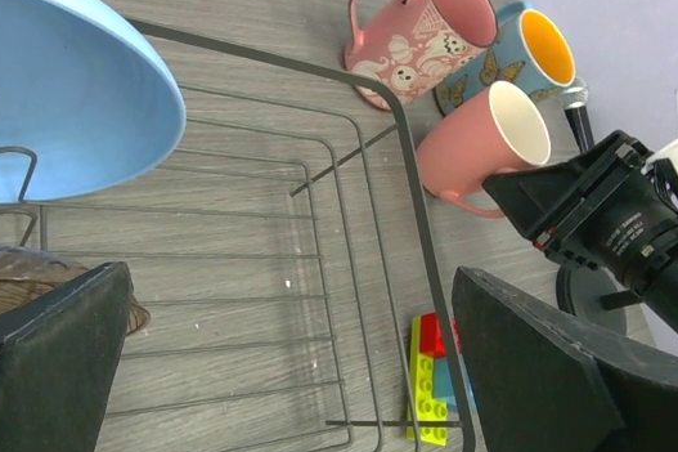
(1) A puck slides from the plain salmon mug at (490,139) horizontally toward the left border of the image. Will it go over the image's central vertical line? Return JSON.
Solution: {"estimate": "yes"}
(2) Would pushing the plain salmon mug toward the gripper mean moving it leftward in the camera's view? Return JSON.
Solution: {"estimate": "yes"}
